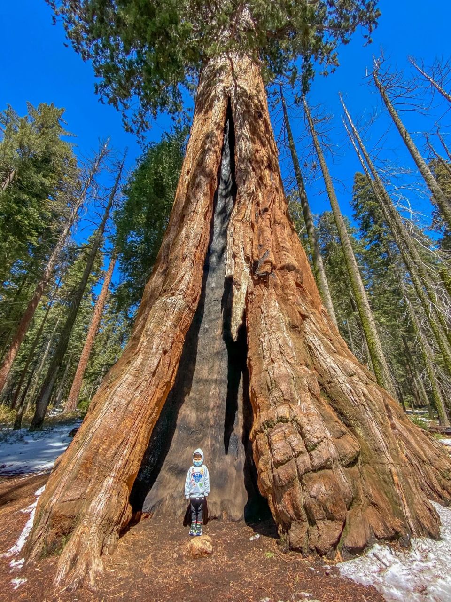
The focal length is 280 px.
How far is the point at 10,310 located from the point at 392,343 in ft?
77.7

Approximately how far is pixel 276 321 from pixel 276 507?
2313mm

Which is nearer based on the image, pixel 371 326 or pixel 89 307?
pixel 371 326

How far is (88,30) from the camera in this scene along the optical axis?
24.3ft

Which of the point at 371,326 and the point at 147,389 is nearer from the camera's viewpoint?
the point at 147,389

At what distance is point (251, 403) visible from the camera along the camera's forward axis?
4.09m

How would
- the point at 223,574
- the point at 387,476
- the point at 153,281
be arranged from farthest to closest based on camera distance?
1. the point at 153,281
2. the point at 387,476
3. the point at 223,574

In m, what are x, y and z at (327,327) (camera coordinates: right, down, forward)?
(1.67, 0.43, 4.61)

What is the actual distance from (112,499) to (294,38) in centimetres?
1041

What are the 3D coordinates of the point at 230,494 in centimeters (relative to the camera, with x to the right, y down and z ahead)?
(8, 270, 394)

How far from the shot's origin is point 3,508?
424cm

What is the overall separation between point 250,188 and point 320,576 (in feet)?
19.2

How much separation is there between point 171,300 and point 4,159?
1567 centimetres

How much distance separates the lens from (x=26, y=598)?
2268mm

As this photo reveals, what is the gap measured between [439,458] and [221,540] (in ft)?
10.1

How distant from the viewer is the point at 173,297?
4320 mm

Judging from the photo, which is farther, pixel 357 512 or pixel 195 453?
pixel 195 453

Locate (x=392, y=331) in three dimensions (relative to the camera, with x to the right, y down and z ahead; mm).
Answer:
(11587, 2135, 19516)

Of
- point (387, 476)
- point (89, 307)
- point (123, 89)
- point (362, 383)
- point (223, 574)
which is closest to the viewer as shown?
point (223, 574)

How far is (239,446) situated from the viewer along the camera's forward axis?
14.2 feet

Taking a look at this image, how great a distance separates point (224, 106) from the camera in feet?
21.5

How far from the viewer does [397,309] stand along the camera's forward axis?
17.9m

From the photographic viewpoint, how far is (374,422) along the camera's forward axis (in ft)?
11.4
